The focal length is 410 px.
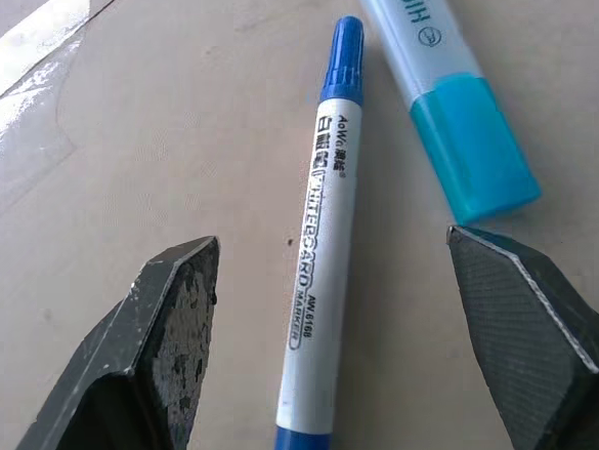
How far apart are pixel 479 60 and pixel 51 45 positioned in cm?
15.3

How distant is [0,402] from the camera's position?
0.373 ft

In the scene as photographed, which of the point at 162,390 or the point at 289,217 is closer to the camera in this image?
the point at 162,390

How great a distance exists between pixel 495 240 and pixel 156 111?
0.11m

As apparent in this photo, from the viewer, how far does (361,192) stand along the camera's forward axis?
4.75 inches

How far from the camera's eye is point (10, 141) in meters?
0.14

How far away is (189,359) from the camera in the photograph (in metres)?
0.07

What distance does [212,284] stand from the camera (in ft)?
0.33

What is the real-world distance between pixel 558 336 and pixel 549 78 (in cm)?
9.6

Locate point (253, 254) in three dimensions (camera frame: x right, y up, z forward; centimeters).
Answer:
(-1.3, -0.9, 11.7)

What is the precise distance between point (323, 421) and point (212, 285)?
43 mm

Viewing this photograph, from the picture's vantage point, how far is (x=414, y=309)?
10.7 centimetres

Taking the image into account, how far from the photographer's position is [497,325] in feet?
0.25

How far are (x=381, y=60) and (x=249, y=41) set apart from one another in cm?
4.7

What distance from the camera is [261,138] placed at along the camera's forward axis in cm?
12.9

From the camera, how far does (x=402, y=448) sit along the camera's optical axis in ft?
0.32

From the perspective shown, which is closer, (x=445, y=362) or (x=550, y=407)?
(x=550, y=407)

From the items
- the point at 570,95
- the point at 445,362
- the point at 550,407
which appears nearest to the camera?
the point at 550,407

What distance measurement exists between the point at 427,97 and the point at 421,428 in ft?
0.29

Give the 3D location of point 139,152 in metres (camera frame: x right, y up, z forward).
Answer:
(-0.053, 0.024, 0.134)

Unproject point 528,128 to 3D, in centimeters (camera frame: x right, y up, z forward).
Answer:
(6.7, 2.8, 11.8)

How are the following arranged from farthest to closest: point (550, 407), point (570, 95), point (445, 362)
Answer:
point (570, 95) > point (445, 362) > point (550, 407)
